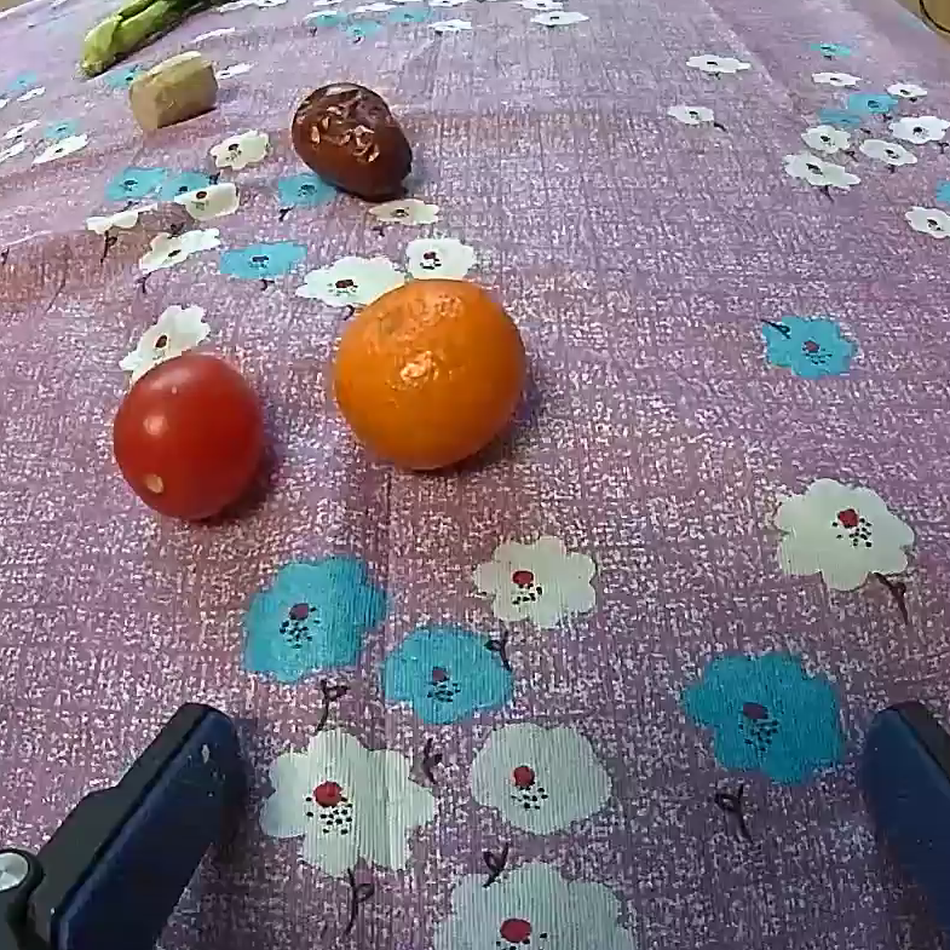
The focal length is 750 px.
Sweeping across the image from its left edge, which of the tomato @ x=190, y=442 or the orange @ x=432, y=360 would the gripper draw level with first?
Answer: the tomato
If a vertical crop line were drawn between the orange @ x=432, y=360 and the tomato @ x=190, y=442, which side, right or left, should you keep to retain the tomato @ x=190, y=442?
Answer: left
